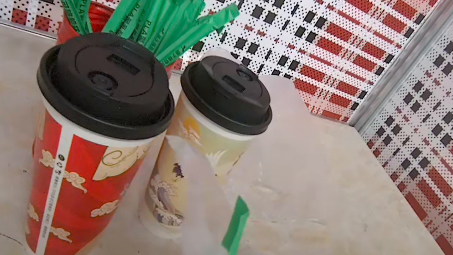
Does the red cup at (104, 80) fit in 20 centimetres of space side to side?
Yes.

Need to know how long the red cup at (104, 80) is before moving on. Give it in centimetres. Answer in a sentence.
Based on the photo, the length of the red cup at (104, 80) is estimated at 17.4 centimetres.

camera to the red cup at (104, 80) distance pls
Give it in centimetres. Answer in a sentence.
The picture puts the red cup at (104, 80) at a depth of 23.6 centimetres.

